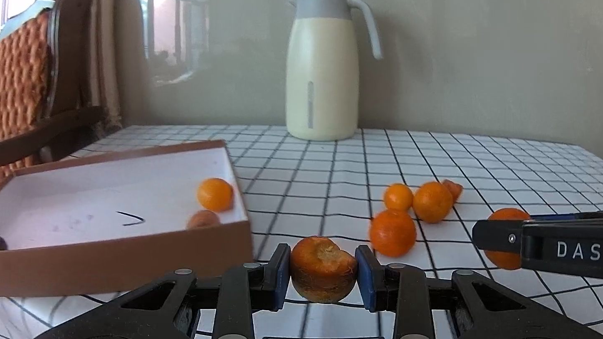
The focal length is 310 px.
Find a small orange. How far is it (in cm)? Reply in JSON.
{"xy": [391, 234], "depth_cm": 23.4}
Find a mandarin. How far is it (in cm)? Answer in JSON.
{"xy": [433, 201], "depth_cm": 28.0}
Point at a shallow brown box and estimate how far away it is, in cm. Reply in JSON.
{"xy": [100, 223], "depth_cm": 26.3}
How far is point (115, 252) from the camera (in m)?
0.175
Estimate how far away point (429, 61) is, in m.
0.600
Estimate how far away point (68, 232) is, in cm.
24.1
